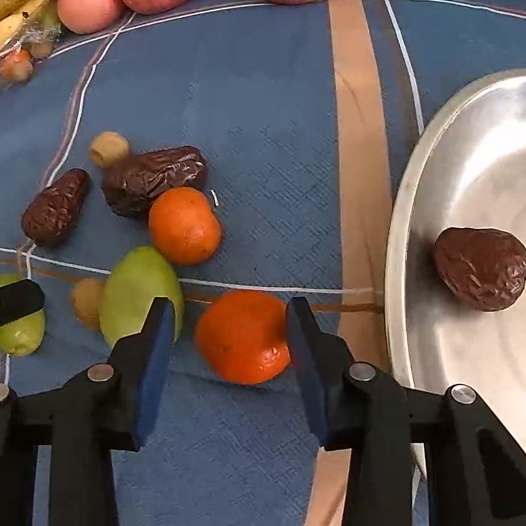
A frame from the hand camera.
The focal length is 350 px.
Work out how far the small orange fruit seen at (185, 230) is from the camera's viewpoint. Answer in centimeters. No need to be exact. Looks like 15 cm.
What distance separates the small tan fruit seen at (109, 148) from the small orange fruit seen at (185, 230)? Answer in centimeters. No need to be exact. 9 cm
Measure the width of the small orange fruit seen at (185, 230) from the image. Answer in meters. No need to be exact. Roughly 0.03 m.
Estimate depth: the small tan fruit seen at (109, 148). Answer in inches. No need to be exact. Depth: 8 in.
